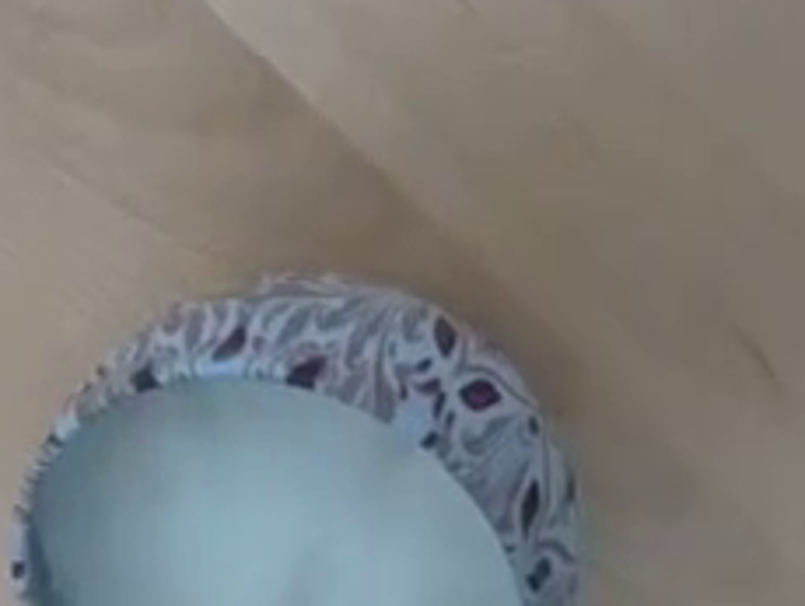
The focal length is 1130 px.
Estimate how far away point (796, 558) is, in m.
0.139
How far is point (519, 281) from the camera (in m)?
0.132
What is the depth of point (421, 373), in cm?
11.1
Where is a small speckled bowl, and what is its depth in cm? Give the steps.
Location: (337, 338)
Endpoints: (16, 529), (575, 544)
Apparent span = sqrt((575 - 16)^2 + (544 - 529)^2) = 559 px
Physical span: about 5.9 cm
Distance from the camera = focal length * physical span / apparent span = 1130 * 5.9 / 559 = 11.9 cm
